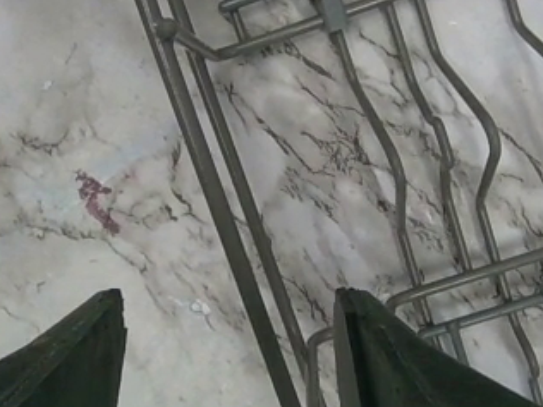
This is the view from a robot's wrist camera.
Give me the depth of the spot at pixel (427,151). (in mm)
242 millimeters
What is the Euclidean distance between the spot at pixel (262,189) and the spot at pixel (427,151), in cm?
6.0 centimeters
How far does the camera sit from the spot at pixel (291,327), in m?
0.254 meters
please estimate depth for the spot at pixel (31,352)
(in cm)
10.6 centimeters
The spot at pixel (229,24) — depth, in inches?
9.3 inches
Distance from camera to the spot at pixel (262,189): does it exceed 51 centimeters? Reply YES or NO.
NO
